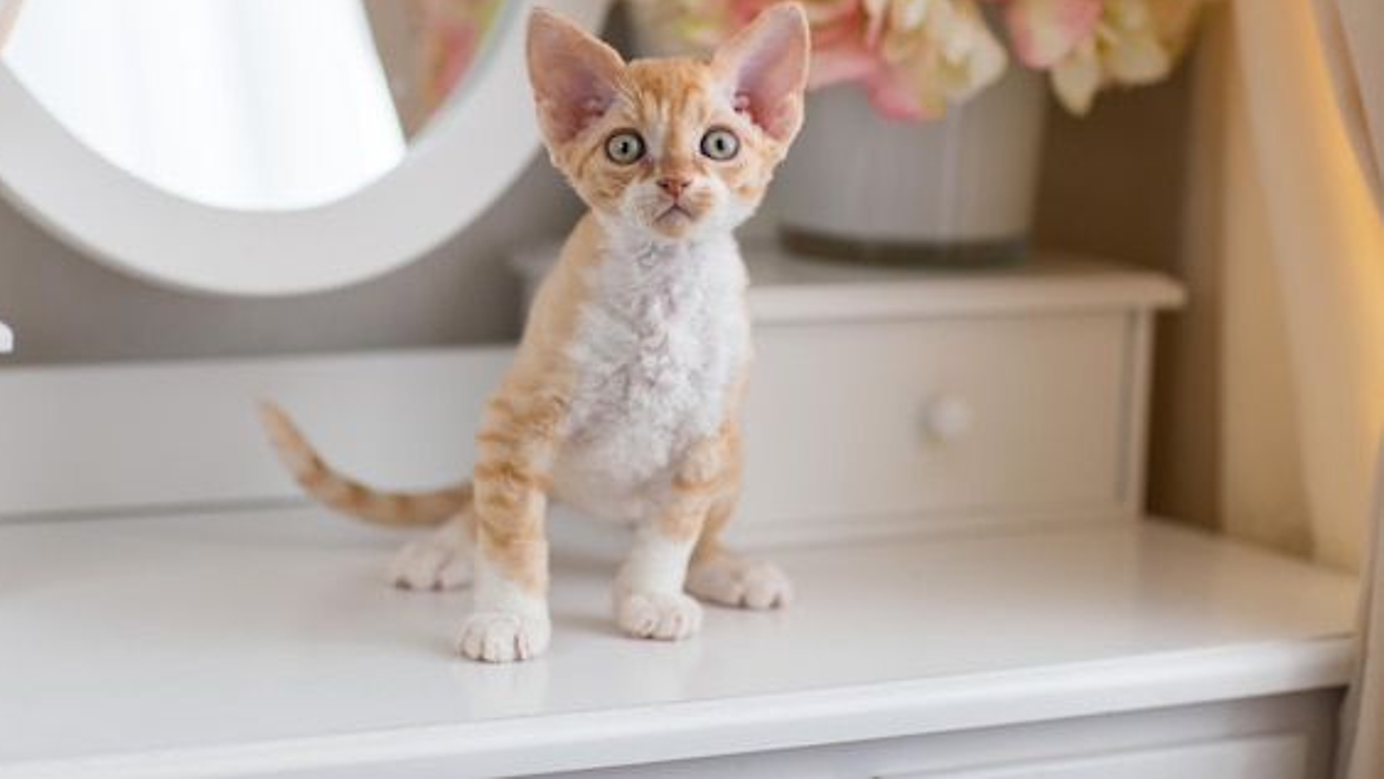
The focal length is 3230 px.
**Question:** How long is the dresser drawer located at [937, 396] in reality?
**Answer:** 0.28 m

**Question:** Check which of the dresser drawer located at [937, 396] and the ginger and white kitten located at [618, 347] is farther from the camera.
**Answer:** the dresser drawer

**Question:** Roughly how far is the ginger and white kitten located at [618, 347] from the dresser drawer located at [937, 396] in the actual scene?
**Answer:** 0.28 m

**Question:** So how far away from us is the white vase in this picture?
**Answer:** 1.48 m

